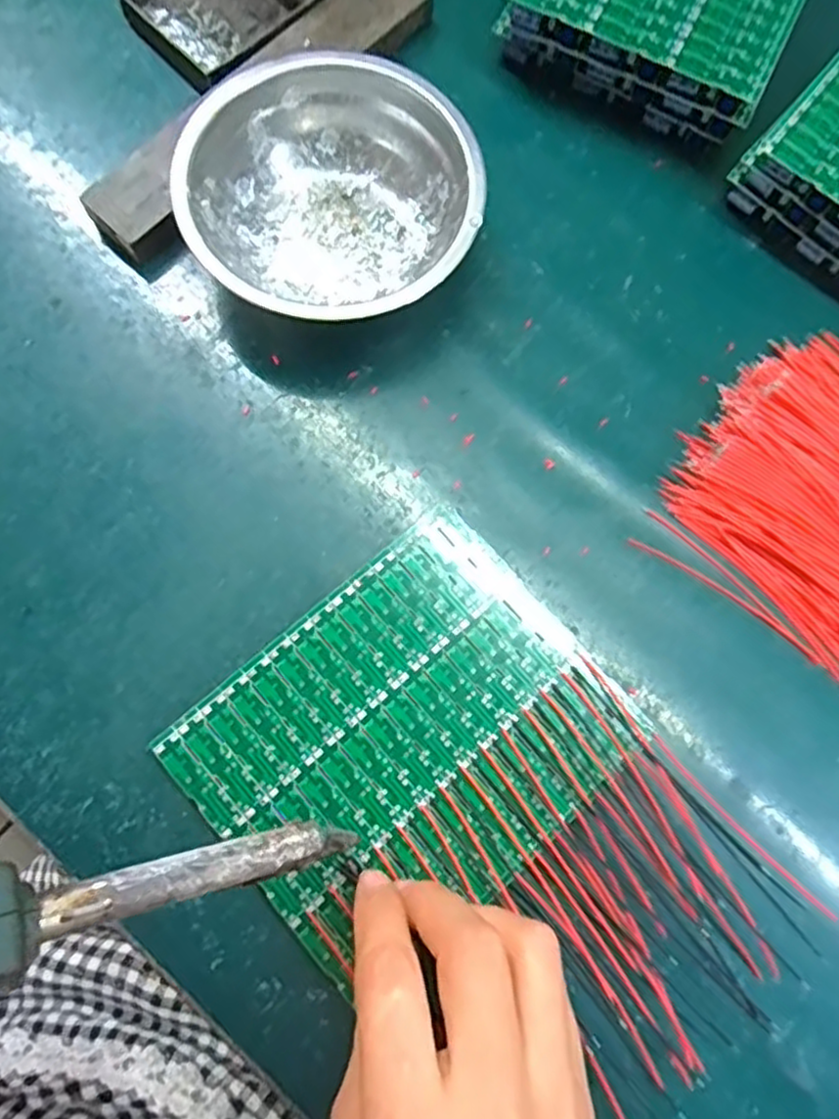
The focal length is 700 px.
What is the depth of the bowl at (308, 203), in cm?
31.0
